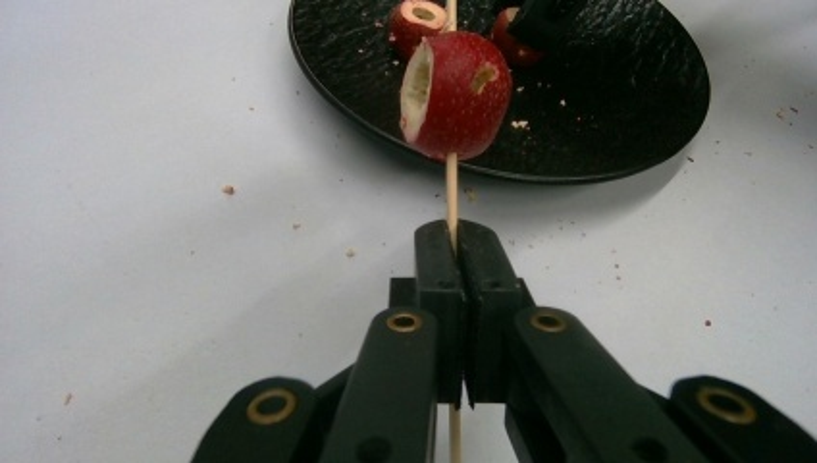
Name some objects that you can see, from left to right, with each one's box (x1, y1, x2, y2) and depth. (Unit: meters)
black plate: [289, 0, 709, 183], 0.208 m
red fruit piece: [401, 31, 513, 160], 0.094 m

